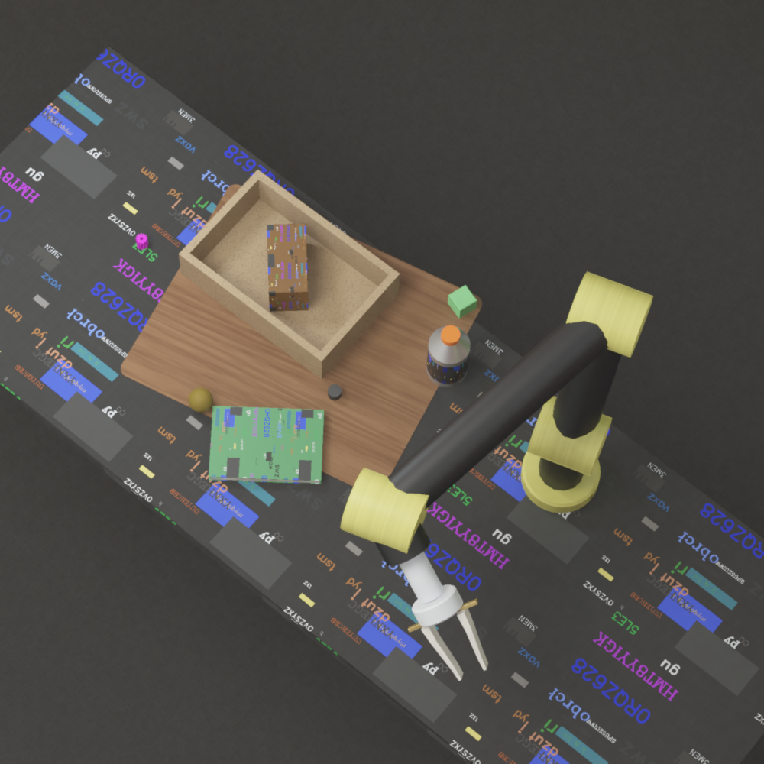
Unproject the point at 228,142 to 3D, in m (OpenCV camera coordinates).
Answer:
(-0.259, -0.405, 4.207)

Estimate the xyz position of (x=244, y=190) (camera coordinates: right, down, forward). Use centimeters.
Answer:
(-22.7, -31.5, 408.7)

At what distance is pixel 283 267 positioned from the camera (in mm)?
4032

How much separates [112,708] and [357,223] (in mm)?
1127

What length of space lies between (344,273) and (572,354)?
2.101 feet

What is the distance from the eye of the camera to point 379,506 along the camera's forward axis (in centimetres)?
353.2

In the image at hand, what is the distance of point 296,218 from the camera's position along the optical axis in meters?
4.115

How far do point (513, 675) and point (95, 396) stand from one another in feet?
2.659

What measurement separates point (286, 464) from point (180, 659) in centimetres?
90.6

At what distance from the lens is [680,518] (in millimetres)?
3960

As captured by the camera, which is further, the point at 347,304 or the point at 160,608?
the point at 160,608

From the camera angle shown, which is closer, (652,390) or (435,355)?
(435,355)

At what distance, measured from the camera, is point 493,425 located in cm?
356.6

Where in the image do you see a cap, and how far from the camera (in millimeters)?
(335, 392), 4013 millimeters

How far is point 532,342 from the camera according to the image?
197.53 inches

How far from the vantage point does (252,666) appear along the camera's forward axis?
4.742 metres

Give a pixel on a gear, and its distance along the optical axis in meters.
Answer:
(141, 241), 4.104 meters

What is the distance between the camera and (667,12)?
532.6 cm

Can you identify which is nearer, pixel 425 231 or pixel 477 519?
pixel 477 519
